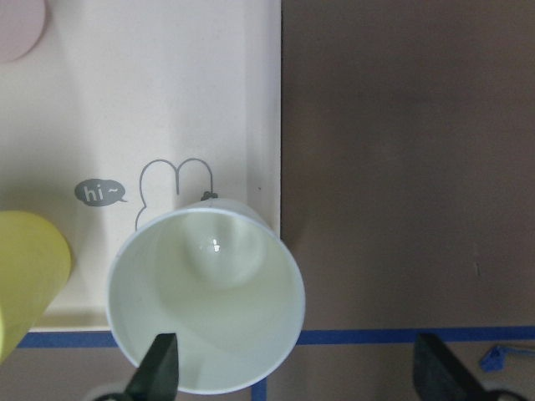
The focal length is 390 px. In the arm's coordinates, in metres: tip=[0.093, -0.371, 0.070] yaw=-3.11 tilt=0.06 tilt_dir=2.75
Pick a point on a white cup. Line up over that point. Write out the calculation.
White cup: at (205, 275)
Spot straight below the gripper: (299, 341)
Offset right in the image ≈ -0.048 m
Offset up in the image ≈ 0.005 m
Image right, in the arm's axes = (cos(yaw), sin(yaw)) = (cos(-3.11), sin(-3.11)) = (-1.000, -0.032)
Image up, in the arm's axes = (-sin(yaw), cos(yaw)) = (0.032, -1.000)
Move = offset right · image right + offset up · image up = -0.048 · (-1.000, -0.032) + 0.005 · (0.032, -1.000) = (0.048, -0.003) m
New position = tip + move = (0.093, -0.371) + (0.048, -0.003) = (0.141, -0.374) m
Distance to move = √(0.048² + (-0.003)²) = 0.048 m
Already lined up (within 0.02 m)? 0.048 ≥ 0.02, so no
